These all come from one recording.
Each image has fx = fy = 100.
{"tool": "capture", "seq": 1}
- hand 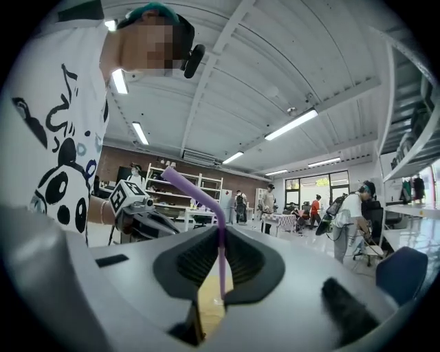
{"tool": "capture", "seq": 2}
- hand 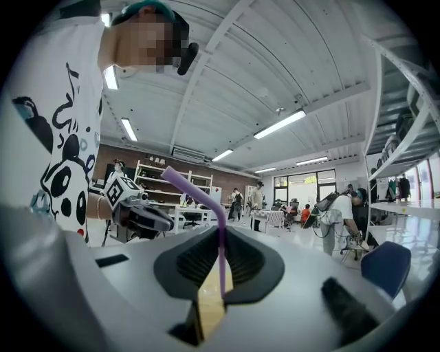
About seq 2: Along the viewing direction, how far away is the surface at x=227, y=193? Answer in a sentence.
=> The surface at x=227, y=193 lies at roughly 566 cm from the camera.
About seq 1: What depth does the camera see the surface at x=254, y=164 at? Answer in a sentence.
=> In camera coordinates, the surface at x=254, y=164 has a depth of 501 cm.
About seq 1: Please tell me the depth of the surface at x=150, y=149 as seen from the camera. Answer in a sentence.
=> Seen from the camera, the surface at x=150, y=149 lies at a depth of 423 cm.
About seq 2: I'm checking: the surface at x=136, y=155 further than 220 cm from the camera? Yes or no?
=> Yes.
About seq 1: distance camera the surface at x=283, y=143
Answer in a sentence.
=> The distance between the lens and the surface at x=283, y=143 is 295 cm.
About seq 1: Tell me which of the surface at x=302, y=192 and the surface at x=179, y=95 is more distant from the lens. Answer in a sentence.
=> Comparing the surface at x=179, y=95 and the surface at x=302, y=192, the more distant object is the surface at x=302, y=192.
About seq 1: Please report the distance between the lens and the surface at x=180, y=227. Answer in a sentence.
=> The surface at x=180, y=227 appears at a camera distance of 315 cm.
